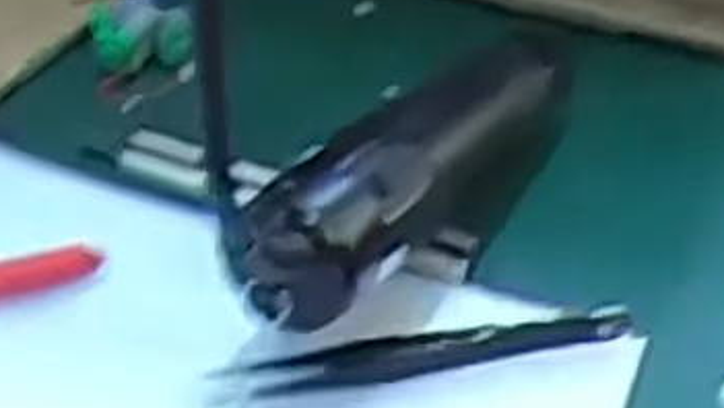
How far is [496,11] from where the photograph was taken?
588mm

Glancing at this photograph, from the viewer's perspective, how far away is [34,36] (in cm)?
62.5

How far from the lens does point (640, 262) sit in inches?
21.27

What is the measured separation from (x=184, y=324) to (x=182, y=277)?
19 millimetres

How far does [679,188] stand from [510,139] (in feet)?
0.32

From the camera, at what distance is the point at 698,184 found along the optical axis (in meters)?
0.56

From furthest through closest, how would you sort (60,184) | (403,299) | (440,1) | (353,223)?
(440,1) > (60,184) > (403,299) > (353,223)

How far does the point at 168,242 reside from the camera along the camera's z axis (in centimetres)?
42.9

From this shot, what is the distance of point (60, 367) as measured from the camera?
0.37 m

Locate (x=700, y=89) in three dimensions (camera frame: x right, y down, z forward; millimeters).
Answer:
(126, -43, 570)

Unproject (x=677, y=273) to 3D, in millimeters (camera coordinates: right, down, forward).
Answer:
(114, 25, 548)

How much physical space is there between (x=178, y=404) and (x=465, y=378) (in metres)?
0.08

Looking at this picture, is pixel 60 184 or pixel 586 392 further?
pixel 60 184

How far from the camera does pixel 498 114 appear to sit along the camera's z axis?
0.47 metres

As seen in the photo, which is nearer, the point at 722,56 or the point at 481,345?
the point at 481,345

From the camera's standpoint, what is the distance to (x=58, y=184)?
46.7 centimetres

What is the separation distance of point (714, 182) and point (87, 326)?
26.5 cm

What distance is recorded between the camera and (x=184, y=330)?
0.39 meters

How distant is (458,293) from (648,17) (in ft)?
0.69

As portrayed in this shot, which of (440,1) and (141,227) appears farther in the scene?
(440,1)

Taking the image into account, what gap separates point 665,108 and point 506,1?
0.09 metres

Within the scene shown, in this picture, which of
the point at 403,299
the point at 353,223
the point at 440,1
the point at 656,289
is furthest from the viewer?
the point at 440,1

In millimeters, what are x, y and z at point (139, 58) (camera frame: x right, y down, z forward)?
(-82, -53, 541)
